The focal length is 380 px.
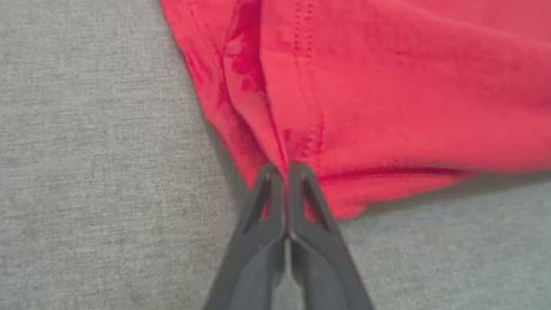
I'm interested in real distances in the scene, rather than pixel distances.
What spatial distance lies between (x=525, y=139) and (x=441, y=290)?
0.072 m

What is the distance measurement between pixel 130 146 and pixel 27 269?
5.2cm

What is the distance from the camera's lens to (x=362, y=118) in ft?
0.468

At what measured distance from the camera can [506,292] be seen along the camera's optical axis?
15.8 cm

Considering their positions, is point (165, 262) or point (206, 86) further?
point (206, 86)

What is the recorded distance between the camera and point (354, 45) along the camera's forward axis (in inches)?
5.75

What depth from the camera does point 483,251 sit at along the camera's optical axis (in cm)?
16.2

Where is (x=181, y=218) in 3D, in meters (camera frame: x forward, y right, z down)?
(0.146, -0.034, 0.023)

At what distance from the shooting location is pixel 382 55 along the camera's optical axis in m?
0.148

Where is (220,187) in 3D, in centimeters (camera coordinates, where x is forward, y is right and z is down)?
(15.3, -2.1, 1.3)

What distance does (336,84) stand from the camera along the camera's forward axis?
143 millimetres

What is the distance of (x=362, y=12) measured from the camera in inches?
5.66

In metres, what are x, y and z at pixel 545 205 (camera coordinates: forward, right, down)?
(0.177, 0.127, 0.024)

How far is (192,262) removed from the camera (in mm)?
141

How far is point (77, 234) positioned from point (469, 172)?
0.497 feet

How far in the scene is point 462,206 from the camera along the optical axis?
0.554 ft

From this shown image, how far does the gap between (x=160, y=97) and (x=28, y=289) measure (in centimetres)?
8.1

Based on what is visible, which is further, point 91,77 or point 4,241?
point 91,77

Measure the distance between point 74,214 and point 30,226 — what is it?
0.014m

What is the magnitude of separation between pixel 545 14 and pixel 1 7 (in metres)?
0.304
